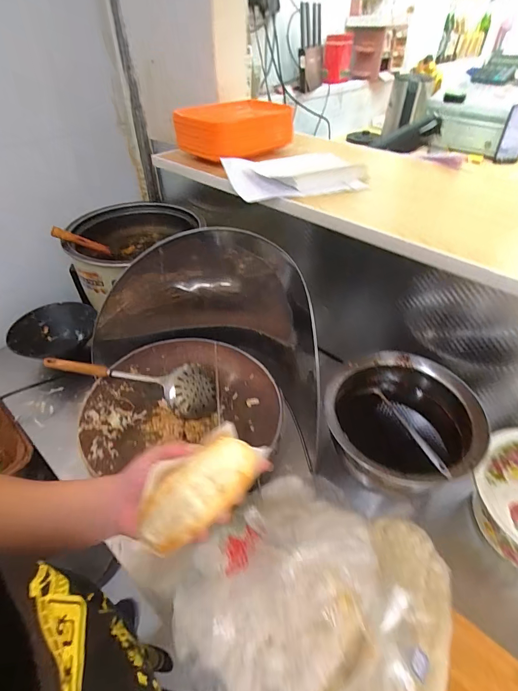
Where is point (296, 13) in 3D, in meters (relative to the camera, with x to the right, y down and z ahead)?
(0.106, -0.948, 1.037)

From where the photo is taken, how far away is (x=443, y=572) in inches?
19.94

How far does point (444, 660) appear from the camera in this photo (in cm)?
42.8

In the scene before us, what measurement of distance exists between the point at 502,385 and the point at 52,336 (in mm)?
980

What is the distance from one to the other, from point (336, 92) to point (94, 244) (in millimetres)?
936

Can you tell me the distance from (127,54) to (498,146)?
1056 mm

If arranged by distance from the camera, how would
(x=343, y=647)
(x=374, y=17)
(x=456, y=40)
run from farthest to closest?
(x=456, y=40) → (x=374, y=17) → (x=343, y=647)

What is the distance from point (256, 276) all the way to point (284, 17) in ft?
2.469

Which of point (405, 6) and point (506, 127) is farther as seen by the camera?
point (405, 6)

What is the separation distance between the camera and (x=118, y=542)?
0.575 meters

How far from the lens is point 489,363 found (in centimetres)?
74.3

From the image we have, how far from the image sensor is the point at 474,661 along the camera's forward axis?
45.8 centimetres

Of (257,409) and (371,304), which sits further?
(371,304)

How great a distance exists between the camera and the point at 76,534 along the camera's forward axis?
1.217 feet

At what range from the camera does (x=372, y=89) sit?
1314 mm

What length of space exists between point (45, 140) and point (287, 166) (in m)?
0.556

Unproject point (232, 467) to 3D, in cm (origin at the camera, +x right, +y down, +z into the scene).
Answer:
(-2.2, 10.0, 29.7)

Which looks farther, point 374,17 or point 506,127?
point 374,17

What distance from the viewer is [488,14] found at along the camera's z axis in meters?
1.776

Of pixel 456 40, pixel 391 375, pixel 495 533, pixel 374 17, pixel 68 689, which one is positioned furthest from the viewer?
pixel 456 40

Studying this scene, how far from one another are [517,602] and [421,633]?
0.895 ft

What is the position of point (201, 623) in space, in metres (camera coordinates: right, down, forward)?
(-0.076, 0.363, 0.475)

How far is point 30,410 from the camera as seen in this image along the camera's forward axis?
29.89 inches
